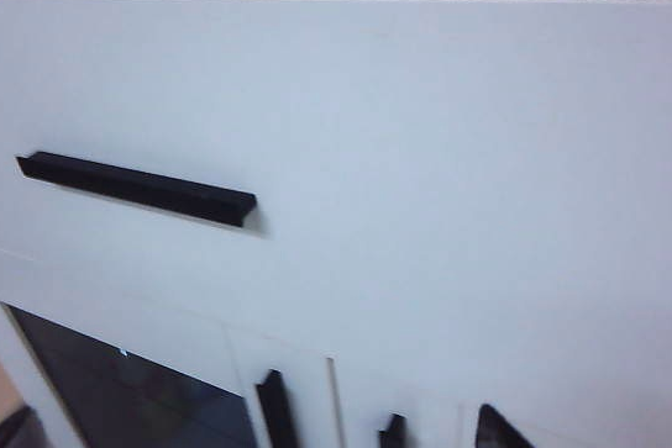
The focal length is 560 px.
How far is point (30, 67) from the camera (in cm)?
27.7
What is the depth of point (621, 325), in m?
0.193
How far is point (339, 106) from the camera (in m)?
0.202
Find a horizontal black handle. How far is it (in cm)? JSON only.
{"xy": [197, 200], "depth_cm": 25.5}
